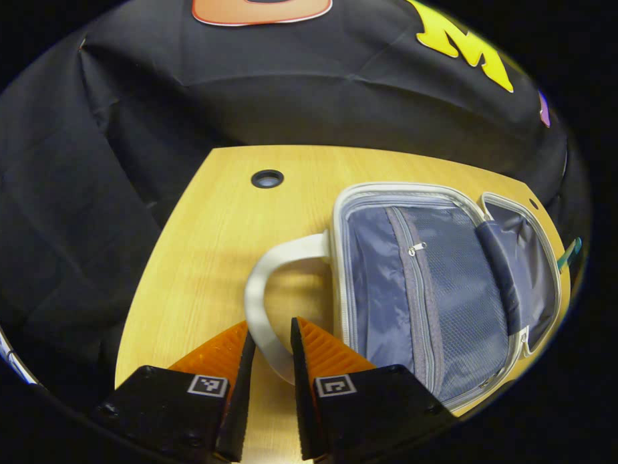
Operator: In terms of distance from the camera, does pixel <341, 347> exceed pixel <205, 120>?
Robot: nope
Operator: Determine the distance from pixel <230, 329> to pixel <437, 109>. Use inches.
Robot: Estimated: 20.3 in.
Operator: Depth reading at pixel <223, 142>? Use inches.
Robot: Its depth is about 15.2 in.
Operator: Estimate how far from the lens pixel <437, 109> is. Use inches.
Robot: The depth is 12.3 in.
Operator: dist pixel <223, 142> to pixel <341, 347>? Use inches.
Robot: 17.5 in or so.
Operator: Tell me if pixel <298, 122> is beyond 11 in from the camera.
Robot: yep
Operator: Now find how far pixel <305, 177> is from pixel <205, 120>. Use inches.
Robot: Straight line: 10.1 in.
